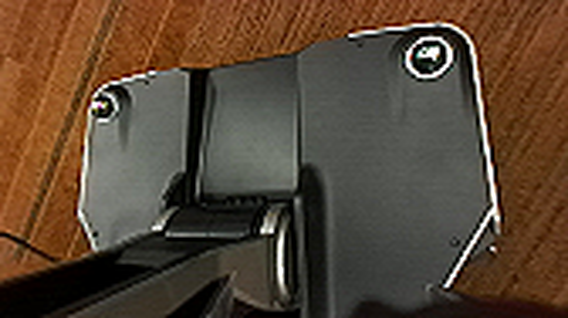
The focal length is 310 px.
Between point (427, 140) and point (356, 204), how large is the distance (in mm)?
119

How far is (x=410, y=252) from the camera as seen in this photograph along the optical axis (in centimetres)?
36.8

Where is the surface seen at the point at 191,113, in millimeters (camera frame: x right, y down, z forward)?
(-154, -76, 509)

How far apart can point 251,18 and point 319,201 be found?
1.804ft

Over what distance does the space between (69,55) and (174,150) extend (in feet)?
2.302

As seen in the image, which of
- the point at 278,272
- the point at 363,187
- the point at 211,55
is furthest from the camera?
the point at 211,55

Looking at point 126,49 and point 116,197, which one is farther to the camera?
point 126,49

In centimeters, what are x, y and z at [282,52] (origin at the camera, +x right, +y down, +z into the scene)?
(-0.3, -25.3, 72.6)

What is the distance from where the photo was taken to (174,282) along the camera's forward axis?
0.210 meters

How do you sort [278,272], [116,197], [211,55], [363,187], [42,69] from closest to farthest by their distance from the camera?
[278,272] < [363,187] < [116,197] < [211,55] < [42,69]

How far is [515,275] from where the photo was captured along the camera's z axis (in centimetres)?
57.5

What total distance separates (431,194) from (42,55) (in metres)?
1.163

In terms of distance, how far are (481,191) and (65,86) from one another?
1.090 m

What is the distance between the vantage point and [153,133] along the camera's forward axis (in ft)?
1.701

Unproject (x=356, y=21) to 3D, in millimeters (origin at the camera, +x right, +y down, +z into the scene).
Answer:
(163, -306, 683)

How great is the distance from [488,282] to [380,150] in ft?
1.361

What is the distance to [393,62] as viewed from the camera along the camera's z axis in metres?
0.403

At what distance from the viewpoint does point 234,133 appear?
50.2 centimetres

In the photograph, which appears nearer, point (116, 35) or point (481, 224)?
point (481, 224)

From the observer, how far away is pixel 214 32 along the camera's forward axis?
0.779 m

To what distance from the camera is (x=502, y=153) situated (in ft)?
1.922

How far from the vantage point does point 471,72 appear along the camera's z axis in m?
0.376

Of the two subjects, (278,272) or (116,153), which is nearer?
(278,272)
